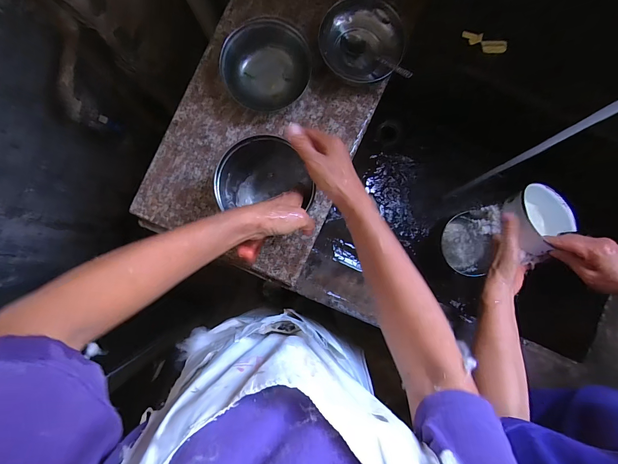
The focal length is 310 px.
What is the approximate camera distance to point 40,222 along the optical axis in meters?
0.84

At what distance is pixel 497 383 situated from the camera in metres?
0.39

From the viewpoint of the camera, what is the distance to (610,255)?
434mm

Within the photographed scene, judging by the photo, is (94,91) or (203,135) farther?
(94,91)

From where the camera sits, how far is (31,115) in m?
0.70

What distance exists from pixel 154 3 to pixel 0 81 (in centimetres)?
39.1

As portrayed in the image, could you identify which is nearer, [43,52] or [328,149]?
[328,149]

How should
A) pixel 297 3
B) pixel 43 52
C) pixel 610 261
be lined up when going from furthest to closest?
pixel 43 52 → pixel 297 3 → pixel 610 261

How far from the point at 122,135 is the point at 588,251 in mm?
1143

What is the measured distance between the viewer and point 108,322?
10.43 inches

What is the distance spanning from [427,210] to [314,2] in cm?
52.1

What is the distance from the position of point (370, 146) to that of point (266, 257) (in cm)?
52.1

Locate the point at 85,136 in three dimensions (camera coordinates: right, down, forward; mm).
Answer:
(-616, -264, 859)

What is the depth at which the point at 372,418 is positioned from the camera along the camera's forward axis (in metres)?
0.25

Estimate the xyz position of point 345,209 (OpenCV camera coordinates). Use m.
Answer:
(0.044, -0.027, 0.376)

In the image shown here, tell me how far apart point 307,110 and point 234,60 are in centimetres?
13.8

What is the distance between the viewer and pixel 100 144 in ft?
2.98

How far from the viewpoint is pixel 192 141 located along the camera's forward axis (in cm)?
51.7

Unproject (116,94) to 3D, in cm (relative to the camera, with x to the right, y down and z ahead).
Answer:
(-53.7, -38.3, 86.7)

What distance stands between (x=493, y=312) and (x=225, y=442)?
41.6cm

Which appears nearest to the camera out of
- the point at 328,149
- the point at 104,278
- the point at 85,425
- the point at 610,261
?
the point at 85,425

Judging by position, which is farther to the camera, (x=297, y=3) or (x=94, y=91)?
(x=94, y=91)

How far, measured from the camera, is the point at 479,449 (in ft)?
0.77
